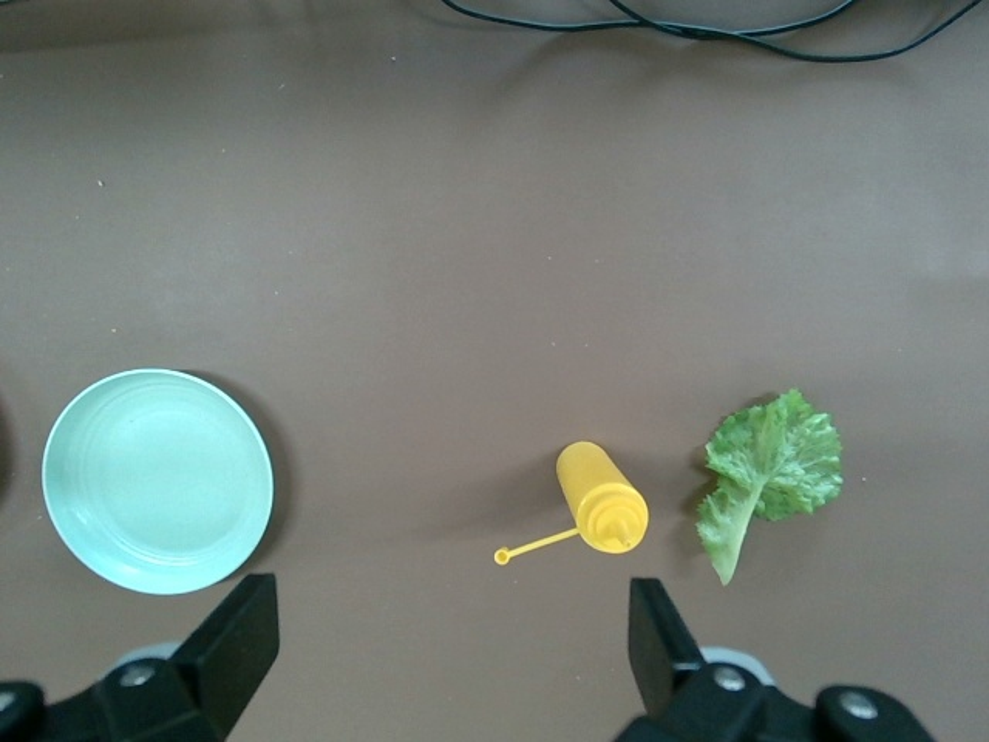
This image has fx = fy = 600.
Q1. Sweeping your eyes left to right across the picture, which one do you see second, the yellow squeeze bottle at (609, 510) or the green lettuce leaf?
A1. The green lettuce leaf.

Q2. Imagine arms parked at each side of the frame. Which arm, right or left, would need to stretch more to reach the green lettuce leaf?
A2. Left.

